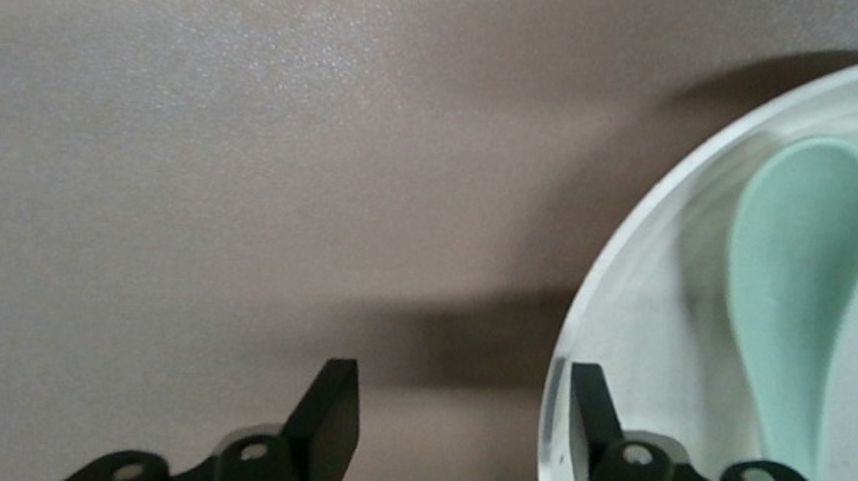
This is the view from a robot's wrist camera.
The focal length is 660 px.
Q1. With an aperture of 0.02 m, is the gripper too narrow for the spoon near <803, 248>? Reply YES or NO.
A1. YES

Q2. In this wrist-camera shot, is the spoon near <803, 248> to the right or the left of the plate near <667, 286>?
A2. right

